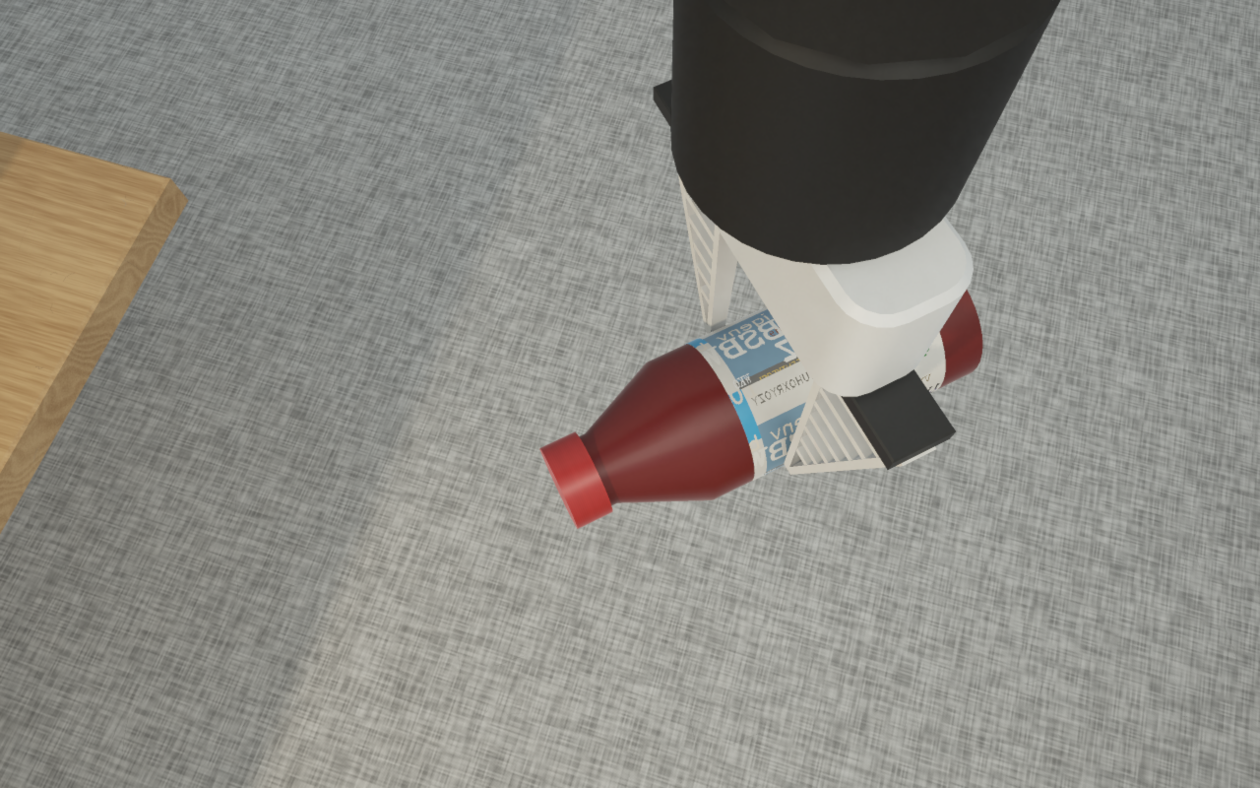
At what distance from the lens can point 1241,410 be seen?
3.890 feet

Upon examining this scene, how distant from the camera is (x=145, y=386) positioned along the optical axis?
1210 mm

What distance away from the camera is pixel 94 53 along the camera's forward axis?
1410 mm

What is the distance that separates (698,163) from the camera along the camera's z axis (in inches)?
6.89

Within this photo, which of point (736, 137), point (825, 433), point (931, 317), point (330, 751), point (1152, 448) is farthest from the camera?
point (1152, 448)

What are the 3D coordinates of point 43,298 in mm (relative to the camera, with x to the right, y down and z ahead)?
(-363, -59, 577)

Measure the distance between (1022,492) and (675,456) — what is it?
978mm

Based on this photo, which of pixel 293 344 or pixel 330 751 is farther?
pixel 293 344

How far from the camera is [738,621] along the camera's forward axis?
1.095 meters

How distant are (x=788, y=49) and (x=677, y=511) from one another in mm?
1028

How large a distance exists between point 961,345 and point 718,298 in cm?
8.3

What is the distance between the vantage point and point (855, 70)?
0.133 meters

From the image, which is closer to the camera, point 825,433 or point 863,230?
point 863,230

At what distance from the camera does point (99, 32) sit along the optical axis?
56.11 inches

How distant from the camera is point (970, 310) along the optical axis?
1.014ft

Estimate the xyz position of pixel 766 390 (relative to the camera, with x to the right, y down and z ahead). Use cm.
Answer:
(4.4, -0.1, 29.8)

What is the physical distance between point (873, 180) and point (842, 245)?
21 mm

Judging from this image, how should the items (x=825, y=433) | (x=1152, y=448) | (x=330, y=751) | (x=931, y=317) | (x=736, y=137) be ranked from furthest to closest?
1. (x=1152, y=448)
2. (x=330, y=751)
3. (x=825, y=433)
4. (x=931, y=317)
5. (x=736, y=137)

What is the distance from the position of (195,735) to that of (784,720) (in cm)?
66.6

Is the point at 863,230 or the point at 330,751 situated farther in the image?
the point at 330,751

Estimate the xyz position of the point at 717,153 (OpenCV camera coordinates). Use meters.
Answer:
(0.016, -0.043, 0.166)

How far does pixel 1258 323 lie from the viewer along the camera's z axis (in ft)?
4.035

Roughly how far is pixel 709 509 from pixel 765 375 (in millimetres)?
860
